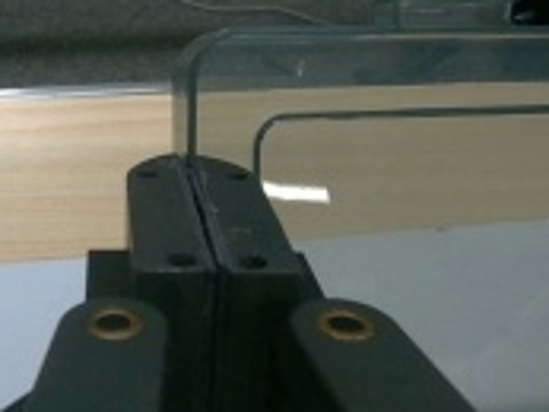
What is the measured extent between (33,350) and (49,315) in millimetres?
13

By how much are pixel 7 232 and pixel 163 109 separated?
9.7 cm

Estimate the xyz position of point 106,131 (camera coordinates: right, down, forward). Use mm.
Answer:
(-73, -32, 290)

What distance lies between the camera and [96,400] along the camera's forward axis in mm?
59

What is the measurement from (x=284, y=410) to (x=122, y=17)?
4.561 feet

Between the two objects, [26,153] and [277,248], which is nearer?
[277,248]

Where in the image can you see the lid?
[502,106]

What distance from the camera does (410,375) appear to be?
67mm

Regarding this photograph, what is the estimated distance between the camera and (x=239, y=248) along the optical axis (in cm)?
8.2

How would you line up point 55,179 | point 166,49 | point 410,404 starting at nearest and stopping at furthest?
1. point 410,404
2. point 55,179
3. point 166,49

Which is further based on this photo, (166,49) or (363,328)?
(166,49)

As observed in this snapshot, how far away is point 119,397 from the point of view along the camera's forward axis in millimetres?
60

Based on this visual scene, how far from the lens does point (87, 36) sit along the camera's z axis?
1.306 metres

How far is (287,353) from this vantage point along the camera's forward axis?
0.241 ft

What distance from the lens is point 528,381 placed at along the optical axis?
21.9cm

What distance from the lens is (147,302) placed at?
7.8 centimetres

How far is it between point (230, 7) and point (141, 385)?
4.898ft

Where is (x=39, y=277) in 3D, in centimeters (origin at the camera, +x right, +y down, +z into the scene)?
(-7.6, 2.3, 21.5)
